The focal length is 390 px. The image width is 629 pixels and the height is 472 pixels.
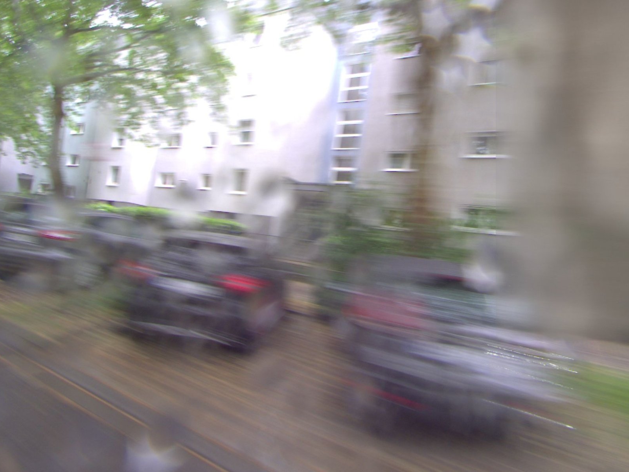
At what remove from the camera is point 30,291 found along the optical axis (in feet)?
24.0

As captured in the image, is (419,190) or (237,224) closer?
(419,190)

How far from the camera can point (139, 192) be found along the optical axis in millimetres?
28577

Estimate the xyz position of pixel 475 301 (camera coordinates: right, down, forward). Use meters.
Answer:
(1.30, 0.51, 3.05)

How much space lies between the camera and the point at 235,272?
452 centimetres

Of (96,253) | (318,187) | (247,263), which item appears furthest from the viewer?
(318,187)

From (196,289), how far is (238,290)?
46 cm

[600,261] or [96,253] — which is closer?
[96,253]

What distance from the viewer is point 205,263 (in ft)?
15.0

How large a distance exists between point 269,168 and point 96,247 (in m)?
14.1

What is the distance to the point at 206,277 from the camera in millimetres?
4470

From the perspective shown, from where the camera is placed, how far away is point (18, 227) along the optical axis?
23.2 feet

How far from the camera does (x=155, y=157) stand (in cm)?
2924

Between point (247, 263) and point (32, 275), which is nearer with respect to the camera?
point (247, 263)

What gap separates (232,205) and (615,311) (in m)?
18.2

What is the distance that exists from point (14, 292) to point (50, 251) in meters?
0.96

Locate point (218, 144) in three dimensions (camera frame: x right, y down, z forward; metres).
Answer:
(-5.70, -5.24, 23.58)

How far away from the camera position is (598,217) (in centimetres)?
1286

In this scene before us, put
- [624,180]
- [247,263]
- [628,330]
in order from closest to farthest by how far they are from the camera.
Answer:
[247,263] < [628,330] < [624,180]

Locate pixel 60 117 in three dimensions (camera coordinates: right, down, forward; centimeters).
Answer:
(-925, -413, 1469)

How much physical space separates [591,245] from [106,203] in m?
29.9

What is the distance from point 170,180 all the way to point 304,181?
37.5 ft

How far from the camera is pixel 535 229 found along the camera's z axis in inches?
524
